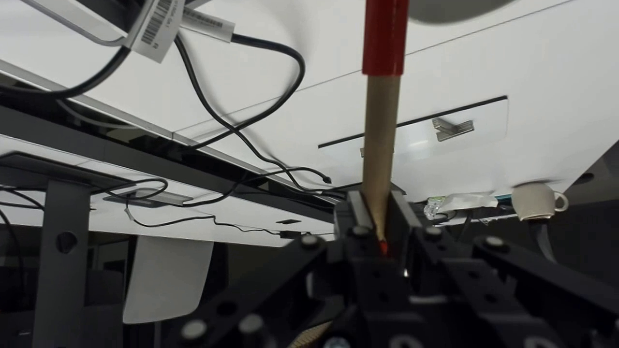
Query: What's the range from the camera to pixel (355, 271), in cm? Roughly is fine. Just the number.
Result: 10
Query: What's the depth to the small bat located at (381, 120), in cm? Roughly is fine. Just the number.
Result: 14
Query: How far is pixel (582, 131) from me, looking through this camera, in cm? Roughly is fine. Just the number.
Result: 68
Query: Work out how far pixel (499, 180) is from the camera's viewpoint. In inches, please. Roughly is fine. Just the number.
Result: 40
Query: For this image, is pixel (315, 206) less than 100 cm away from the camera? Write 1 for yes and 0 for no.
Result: 0
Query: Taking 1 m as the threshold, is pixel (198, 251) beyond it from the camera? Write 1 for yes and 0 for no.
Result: 1
